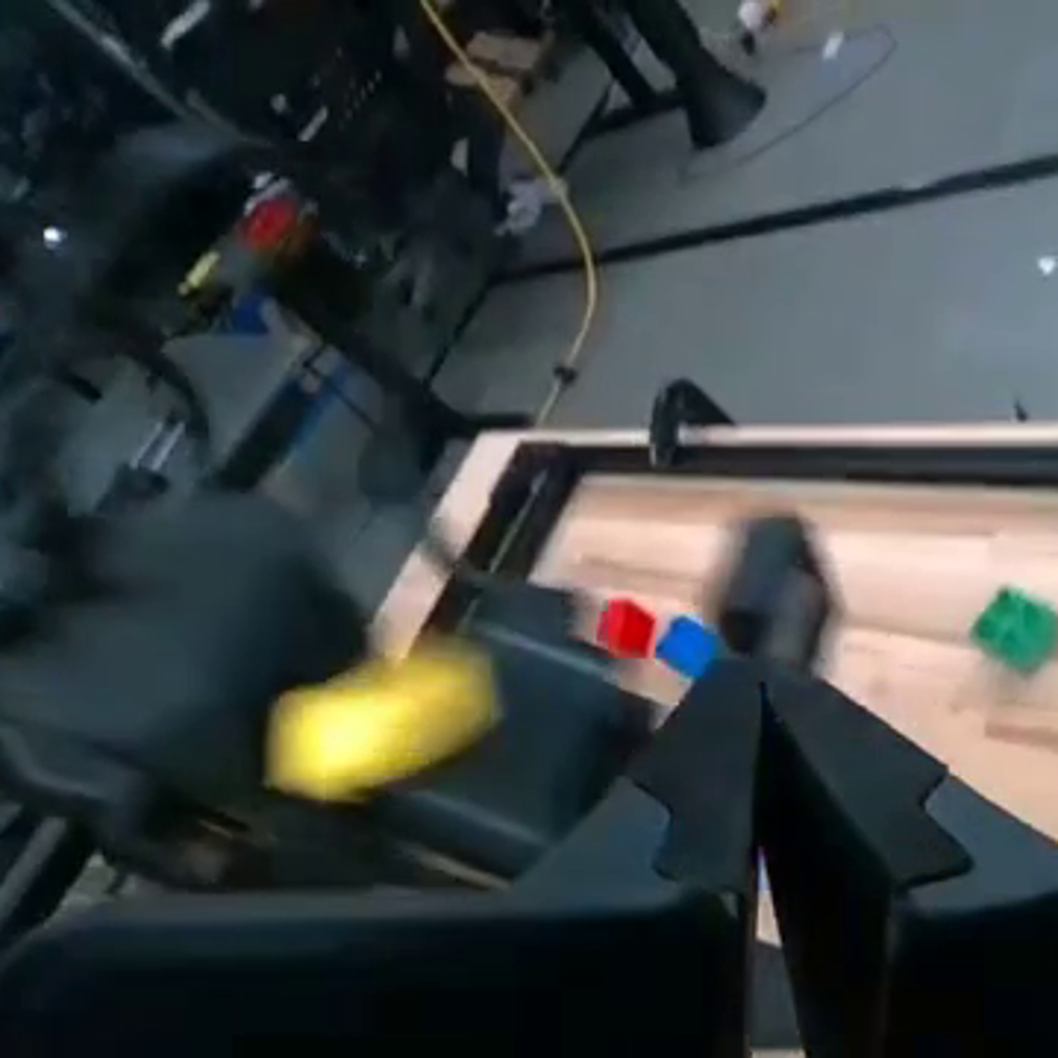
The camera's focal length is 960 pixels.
From this photo, how wide is the green block at x=1018, y=624? Use inches. Just the number.
1.5
Say which is more distant from the camera: the green block at x=1018, y=624 or the red block at x=630, y=624.
red block
